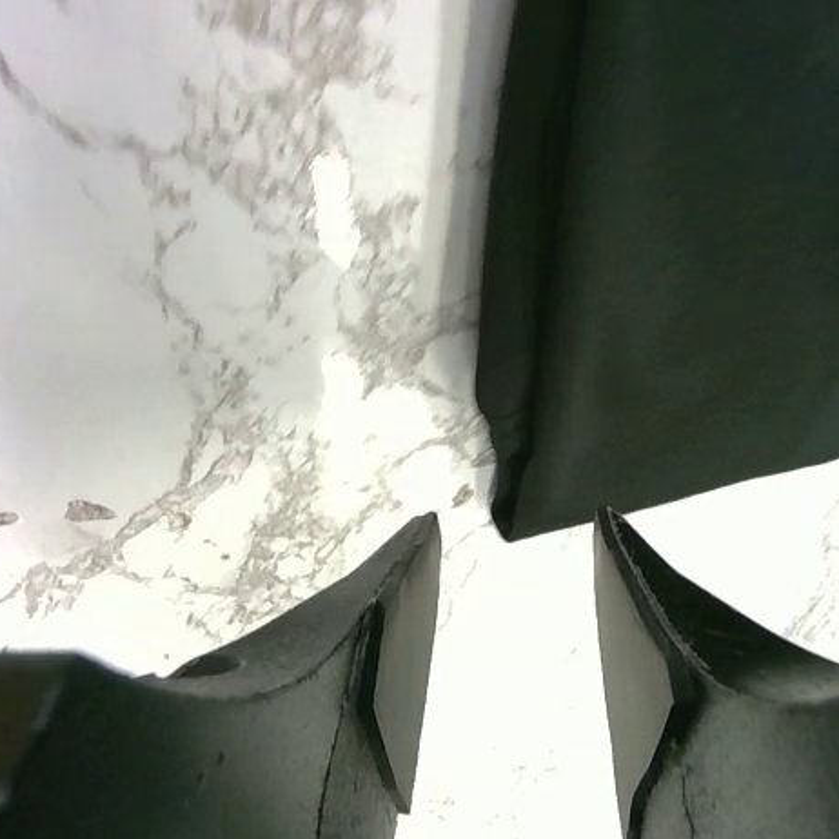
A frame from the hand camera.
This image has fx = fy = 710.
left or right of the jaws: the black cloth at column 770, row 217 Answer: Right.
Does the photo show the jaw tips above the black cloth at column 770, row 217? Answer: No.
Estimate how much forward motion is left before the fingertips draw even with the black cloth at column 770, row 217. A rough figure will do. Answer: 3 inches.
